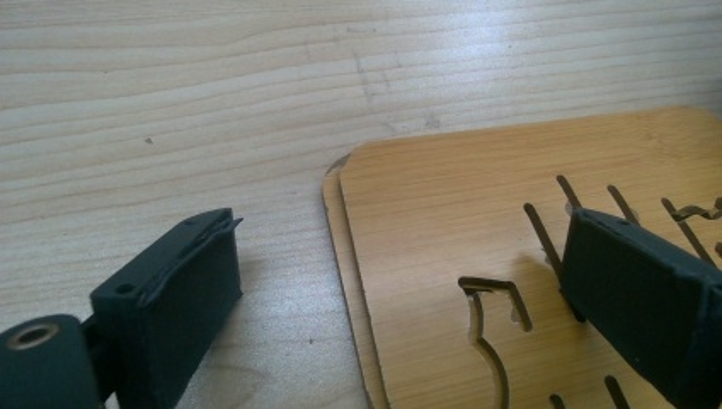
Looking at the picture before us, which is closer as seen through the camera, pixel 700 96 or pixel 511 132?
pixel 511 132

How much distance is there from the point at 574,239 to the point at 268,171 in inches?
3.43

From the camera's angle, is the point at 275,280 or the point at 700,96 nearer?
the point at 275,280

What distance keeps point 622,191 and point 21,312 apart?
17.3 cm

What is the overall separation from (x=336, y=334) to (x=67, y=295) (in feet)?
0.232

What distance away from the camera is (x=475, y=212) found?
0.108m

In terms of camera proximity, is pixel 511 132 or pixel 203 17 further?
pixel 203 17

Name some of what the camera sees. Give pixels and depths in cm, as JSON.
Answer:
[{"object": "cut-out wooden coaster", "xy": [443, 196], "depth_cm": 10.9}]

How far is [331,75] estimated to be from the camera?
0.465 ft

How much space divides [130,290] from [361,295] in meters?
0.053

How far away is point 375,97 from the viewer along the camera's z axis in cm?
13.8

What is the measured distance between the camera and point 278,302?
0.325ft

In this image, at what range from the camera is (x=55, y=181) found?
0.110m

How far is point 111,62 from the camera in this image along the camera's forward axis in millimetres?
135

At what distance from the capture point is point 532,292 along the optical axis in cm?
9.7

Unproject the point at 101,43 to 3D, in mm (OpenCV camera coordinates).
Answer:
(-99, -61, 140)

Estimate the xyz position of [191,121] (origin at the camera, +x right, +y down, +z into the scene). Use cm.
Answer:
(-5.8, -2.8, 12.5)

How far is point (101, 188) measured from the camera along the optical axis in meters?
0.110
